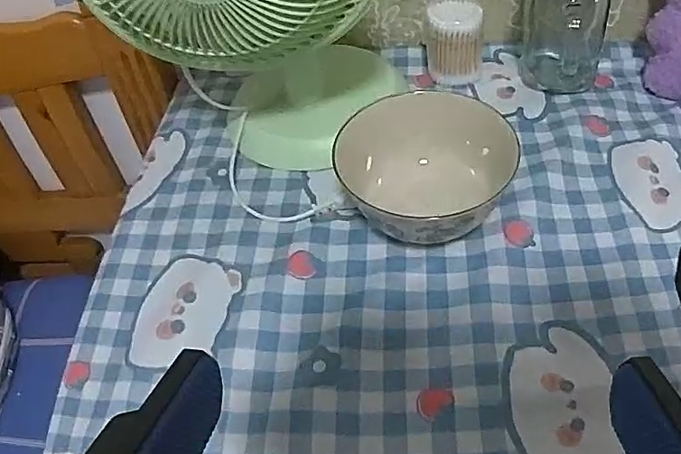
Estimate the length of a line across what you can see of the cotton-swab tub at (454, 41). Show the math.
Physical span ≈ 5.3 cm
Edges: (424, 40), (481, 42)
Apparent span = √((481 − 424)² + (42 − 40)²) = 57 px
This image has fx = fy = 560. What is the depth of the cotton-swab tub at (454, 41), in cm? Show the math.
Distance from the camera = focal length × physical span ÷ apparent span = 560 × 5.3 ÷ 57 = 52.1 cm
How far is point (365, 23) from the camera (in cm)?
56.8
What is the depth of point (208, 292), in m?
0.380
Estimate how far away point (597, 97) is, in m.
0.517
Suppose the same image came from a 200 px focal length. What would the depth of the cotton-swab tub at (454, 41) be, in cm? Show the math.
Distance from the camera = focal length × physical span ÷ apparent span = 200 × 5.3 ÷ 57 = 18.6 cm
